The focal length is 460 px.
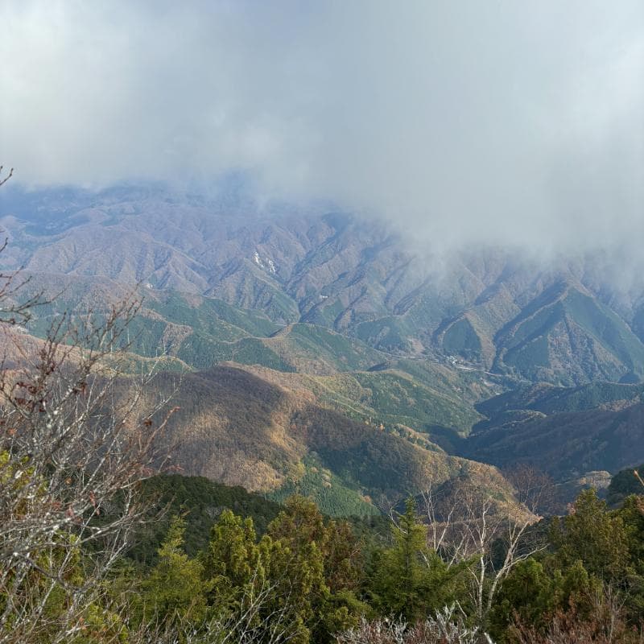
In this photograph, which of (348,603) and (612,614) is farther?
(348,603)

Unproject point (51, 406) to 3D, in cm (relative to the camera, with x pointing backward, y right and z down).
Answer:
(-816, -479, 149)

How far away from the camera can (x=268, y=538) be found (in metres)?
31.3

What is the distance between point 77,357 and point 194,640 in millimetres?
13818

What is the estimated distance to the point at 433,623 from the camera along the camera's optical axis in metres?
13.7

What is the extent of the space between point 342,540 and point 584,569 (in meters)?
19.6

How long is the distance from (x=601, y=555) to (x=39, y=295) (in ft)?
144

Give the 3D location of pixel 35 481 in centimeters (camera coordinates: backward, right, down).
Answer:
(-746, -464, 258)

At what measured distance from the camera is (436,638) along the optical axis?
12898 millimetres

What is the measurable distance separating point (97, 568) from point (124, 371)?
15.3 ft

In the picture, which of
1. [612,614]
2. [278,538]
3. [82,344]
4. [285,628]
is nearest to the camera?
[82,344]

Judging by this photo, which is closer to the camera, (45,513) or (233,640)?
(45,513)

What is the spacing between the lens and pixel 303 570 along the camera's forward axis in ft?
92.9

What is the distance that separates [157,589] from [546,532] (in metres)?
52.5

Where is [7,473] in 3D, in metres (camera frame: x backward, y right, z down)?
(-8.94, -6.09, 2.94)

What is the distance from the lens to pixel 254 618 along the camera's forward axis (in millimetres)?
26516

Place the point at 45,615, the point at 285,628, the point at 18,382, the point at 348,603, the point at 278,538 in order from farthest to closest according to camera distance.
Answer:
1. the point at 278,538
2. the point at 348,603
3. the point at 285,628
4. the point at 45,615
5. the point at 18,382

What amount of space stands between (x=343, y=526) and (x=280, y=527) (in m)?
7.16

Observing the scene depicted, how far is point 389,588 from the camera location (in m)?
27.5

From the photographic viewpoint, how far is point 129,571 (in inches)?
1267

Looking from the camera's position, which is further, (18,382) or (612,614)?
(612,614)

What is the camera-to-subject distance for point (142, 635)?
42.4ft

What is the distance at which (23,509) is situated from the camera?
9000mm
